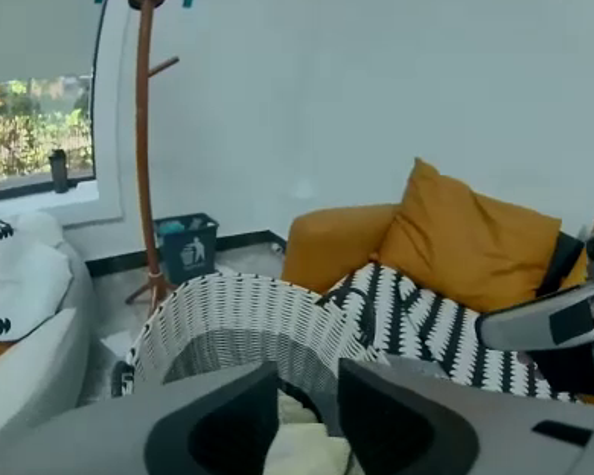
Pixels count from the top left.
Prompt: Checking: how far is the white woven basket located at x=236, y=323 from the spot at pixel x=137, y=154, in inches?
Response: 19.2 inches

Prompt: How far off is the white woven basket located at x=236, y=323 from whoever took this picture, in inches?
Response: 19.0 inches

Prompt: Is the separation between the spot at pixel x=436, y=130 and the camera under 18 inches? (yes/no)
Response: no

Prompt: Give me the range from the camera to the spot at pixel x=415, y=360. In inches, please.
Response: 14.0 inches

